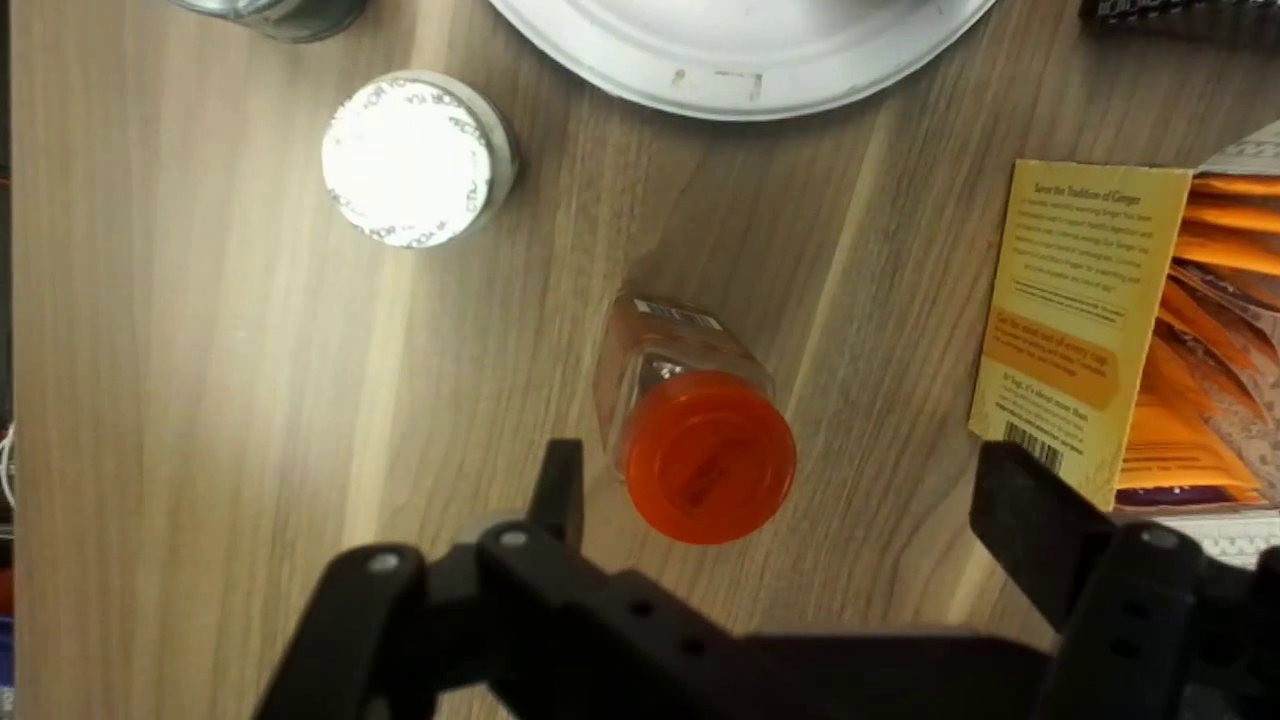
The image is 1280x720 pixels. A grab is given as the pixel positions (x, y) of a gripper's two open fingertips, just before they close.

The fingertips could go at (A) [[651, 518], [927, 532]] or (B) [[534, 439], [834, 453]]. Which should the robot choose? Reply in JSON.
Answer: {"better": "B", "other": "slips"}

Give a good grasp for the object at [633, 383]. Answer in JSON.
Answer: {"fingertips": [[595, 465], [795, 379]]}

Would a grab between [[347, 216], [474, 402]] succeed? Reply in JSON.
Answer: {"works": false, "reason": "finger_hits_object"}

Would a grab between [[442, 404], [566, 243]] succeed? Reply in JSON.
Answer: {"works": false, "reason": "misses"}

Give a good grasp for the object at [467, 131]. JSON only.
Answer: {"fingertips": [[388, 29], [469, 265]]}

